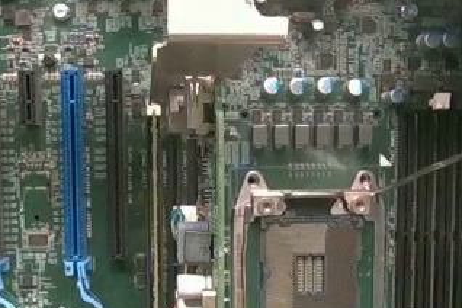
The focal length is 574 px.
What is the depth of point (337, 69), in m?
0.281
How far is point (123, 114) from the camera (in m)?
0.272
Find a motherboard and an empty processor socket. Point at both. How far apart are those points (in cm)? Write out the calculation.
Motherboard: at (19, 224), depth ≈ 28.1 cm
Empty processor socket: at (308, 266), depth ≈ 28.6 cm
Difference in the image plane ≈ 14.5 cm
Depth difference = 28.6 - 28.1 = 0.5 cm
Straight-line distance = √(difference in the image plane² + depth difference²) = √(14.5² + 0.5²) = 14.5 cm
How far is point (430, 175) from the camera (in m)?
0.284
